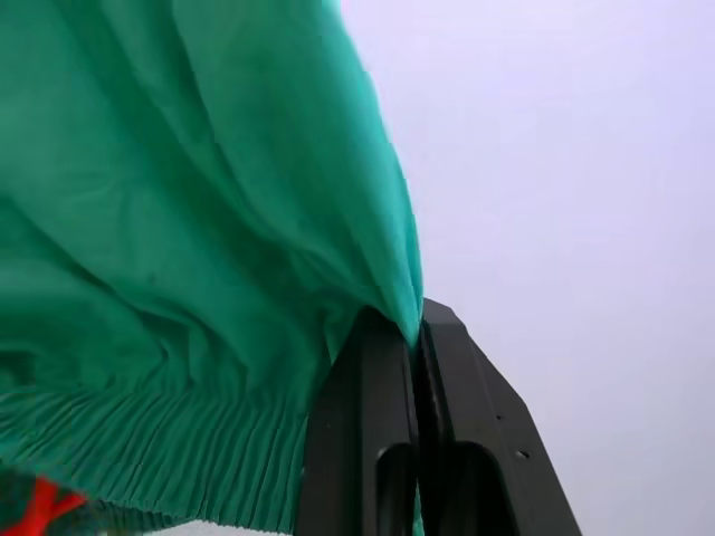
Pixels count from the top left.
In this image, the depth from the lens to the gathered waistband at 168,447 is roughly 0.099 metres.
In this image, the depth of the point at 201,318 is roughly 0.108 metres.
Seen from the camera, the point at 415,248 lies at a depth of 0.076 metres.
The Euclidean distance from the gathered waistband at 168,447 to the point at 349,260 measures 0.061 metres.
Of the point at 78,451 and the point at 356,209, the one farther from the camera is the point at 78,451.
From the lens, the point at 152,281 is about 0.104 metres away.
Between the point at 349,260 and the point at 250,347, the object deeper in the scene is the point at 250,347.
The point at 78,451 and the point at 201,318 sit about 0.040 metres from each other.
